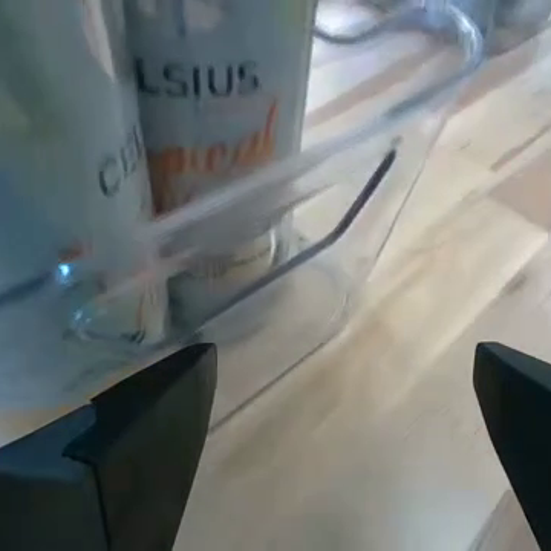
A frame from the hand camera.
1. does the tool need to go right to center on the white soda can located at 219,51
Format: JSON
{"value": false}
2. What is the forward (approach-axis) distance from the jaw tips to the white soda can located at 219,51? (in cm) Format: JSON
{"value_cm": 2.1}
